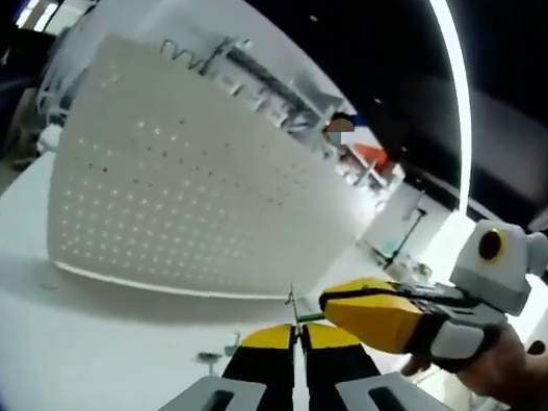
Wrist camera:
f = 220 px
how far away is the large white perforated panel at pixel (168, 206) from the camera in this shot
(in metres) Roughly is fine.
~0.32 metres
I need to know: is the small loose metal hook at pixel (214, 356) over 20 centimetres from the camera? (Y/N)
Y
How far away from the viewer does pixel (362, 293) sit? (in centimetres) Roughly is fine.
~10 centimetres
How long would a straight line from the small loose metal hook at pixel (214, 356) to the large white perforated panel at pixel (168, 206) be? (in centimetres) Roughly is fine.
~26 centimetres
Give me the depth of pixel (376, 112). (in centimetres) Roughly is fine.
~322 centimetres
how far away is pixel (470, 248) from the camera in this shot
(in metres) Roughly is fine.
~0.12 metres
